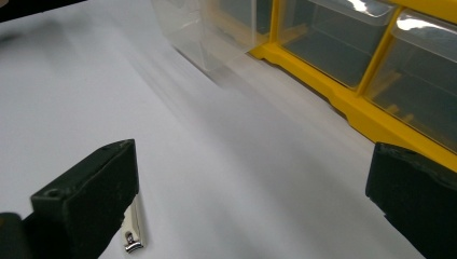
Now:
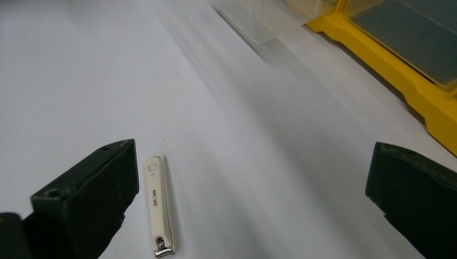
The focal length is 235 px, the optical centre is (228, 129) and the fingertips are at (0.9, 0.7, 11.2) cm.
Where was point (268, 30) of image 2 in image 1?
[217, 59]
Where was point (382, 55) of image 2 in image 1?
[308, 71]
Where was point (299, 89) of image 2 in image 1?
[247, 104]
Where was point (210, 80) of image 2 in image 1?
[172, 104]
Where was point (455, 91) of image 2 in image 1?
[358, 90]
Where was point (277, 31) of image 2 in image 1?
[225, 59]
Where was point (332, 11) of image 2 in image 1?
[267, 41]
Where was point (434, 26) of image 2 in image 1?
[345, 46]
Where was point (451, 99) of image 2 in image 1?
[358, 97]
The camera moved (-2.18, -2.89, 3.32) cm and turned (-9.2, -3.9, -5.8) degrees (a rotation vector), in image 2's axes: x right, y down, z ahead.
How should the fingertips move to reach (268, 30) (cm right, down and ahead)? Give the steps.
Same point in image 1: (217, 59)
Lens distortion: small
With the camera's turn undone = (217, 59) rotated by (9.2, 3.9, 5.8) degrees = (242, 16)
Shift in x = 242 − 268 = -26 px
Pixels from centre = 242 − 228 = 14 px
Depth = (focal length × move right − pixels from centre × move ahead) ÷ shift = (235 × (-2.18) − 14 × 3.32) ÷ (-26) = (-512.3 − 46.48) ÷ (-26) = -558.78 ÷ (-26) = 21.5 cm
Right of the camera = (x − centre x) × depth ÷ focal length = (268 − 228) × 21.5 ÷ 235 = 3.7 cm
Down from the camera = (y − centre y) × depth ÷ focal length = (30 − 129) × 21.5 ÷ 235 = -9.1 cm
From the fingertips = (right, down, depth) − fingertips = (3.7, -9.1, 21.5) − (0.9, 0.7, 11.2) = (2.8, -9.8, 10.3) cm
Would the fingertips close on that exact spot? no
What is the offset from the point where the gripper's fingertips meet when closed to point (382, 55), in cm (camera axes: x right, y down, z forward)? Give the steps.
Same point in image 1: (308, 71)
Lens distortion: small
With the camera's turn undone = (308, 71) rotated by (9.2, 3.9, 5.8) degrees = (339, 37)
Shift in x = 339 − 382 = -43 px
Pixels from centre = 339 − 228 = 111 px
Depth = (focal length × move right − pixels from centre × move ahead) ÷ shift = (235 × (-2.18) − 111 × 3.32) ÷ (-43) = (-512.3 − 368.52) ÷ (-43) = -880.82 ÷ (-43) = 20.5 cm
Right of the camera ≈ 13.6 cm
Down from the camera ≈ -6.5 cm
From the fingertips = (right, down, depth) − fingertips = (13.6, -6.5, 20.5) − (0.9, 0.7, 11.2) = (12.7, -7.2, 9.3) cm
Would the fingertips close on that exact spot? no
